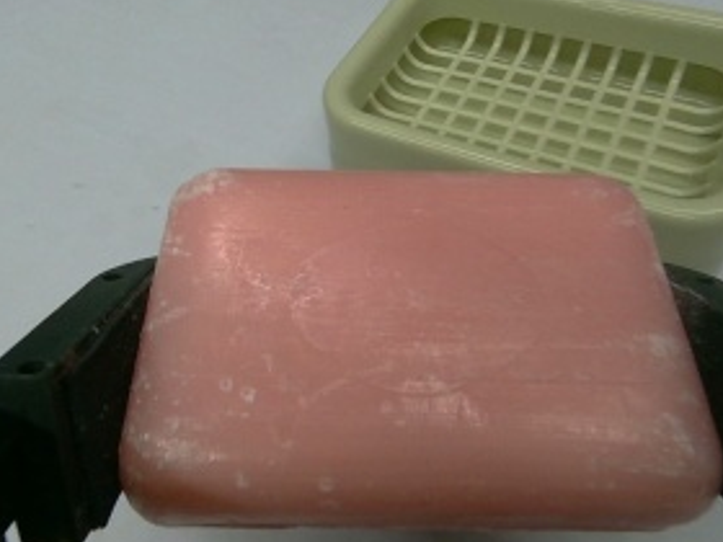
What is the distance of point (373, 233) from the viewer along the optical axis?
0.260 ft

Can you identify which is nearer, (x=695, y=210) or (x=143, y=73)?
(x=695, y=210)

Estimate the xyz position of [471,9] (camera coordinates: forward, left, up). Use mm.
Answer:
(197, -39, 92)

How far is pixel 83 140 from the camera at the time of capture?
8.76 inches

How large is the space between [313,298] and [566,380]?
0.108ft

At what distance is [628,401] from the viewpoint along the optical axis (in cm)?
6.7

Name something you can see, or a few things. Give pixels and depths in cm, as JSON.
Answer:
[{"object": "soap dish", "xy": [569, 86], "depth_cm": 18.1}, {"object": "pink bar", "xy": [411, 352], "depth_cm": 7.0}]

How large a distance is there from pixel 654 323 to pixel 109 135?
213mm

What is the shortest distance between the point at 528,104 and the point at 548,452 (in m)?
0.140

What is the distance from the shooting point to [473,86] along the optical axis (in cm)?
18.7

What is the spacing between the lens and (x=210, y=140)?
213 millimetres

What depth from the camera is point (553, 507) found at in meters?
0.064

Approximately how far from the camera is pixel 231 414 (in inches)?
2.58

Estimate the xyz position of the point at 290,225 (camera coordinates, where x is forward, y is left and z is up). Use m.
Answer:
(0.080, 0.010, 0.006)

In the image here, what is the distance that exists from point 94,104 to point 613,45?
0.662ft

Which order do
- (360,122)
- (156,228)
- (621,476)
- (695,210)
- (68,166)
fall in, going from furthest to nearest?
1. (68,166)
2. (156,228)
3. (360,122)
4. (695,210)
5. (621,476)

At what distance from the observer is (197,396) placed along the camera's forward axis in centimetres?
6.7

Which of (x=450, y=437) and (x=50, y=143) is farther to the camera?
(x=50, y=143)
